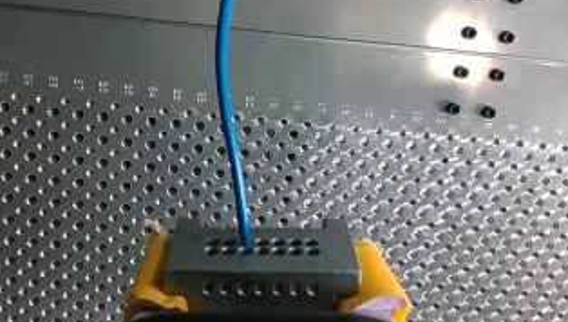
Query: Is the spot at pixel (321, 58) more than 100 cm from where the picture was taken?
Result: no
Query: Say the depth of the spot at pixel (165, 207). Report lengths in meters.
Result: 0.471 m
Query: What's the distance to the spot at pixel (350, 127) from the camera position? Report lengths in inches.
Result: 18.1 in
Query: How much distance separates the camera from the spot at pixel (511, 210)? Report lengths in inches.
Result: 19.3 in
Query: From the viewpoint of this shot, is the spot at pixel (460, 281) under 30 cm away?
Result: no
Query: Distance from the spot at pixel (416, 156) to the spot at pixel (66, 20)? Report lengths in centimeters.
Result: 30.6 cm
